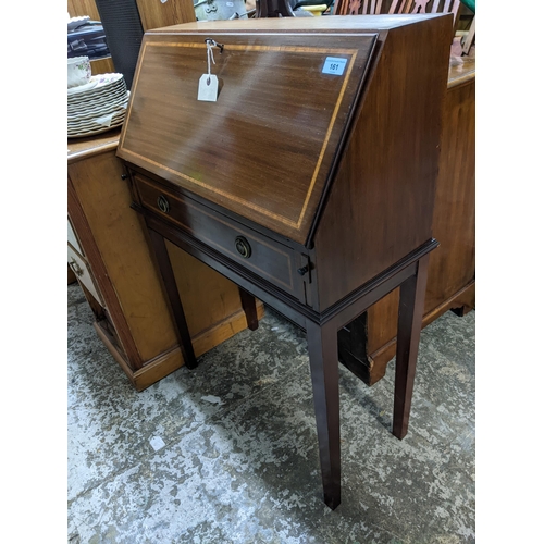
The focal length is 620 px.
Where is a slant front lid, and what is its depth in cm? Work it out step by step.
Location: (246, 119)
Endpoints: (126, 123), (353, 108)
Size in pixels = √((353 − 126)² + (123 − 108)²) = 227 px
Physical size ≈ 55.0 cm
Depth = focal length × physical size / size in pixels = 620 × 55.0 / 227 = 150.2 cm
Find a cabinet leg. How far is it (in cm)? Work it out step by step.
Location: (325, 406)
Endpoints: (319, 325), (334, 508)
Size in pixels = √((334 − 319)² + (508 − 325)²) = 184 px
Physical size ≈ 48.9 cm
Depth = focal length × physical size / size in pixels = 620 × 48.9 / 184 = 164.8 cm
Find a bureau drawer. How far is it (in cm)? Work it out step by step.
Location: (225, 237)
Endpoints: (134, 178), (301, 281)
Size in pixels = √((301 − 134)² + (281 − 178)²) = 196 px
Physical size ≈ 51.6 cm
Depth = focal length × physical size / size in pixels = 620 × 51.6 / 196 = 163.2 cm
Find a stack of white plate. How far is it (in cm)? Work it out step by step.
Location: (97, 106)
Endpoints: (68, 133), (124, 79)
Size in pixels = √((124 − 68)² + (133 − 79)²) = 78 px
Physical size ≈ 25.3 cm
Depth = focal length × physical size / size in pixels = 620 × 25.3 / 78 = 201.1 cm
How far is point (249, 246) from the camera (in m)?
1.569
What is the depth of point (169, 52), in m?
1.798
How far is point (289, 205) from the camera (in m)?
1.406
